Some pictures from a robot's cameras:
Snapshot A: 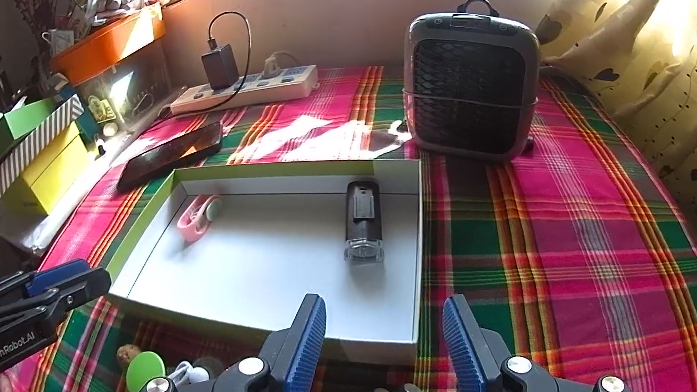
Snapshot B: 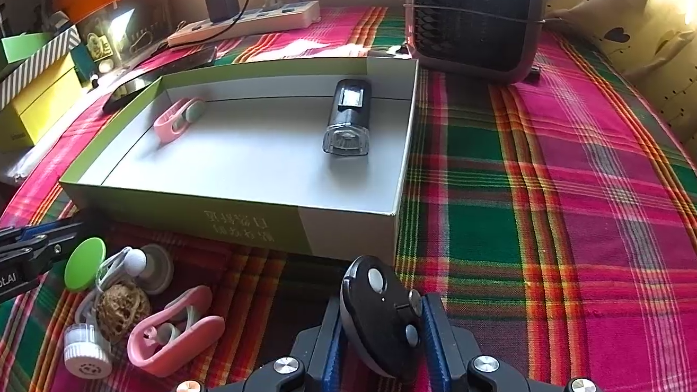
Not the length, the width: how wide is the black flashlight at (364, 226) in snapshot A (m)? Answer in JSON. {"value_m": 0.025}
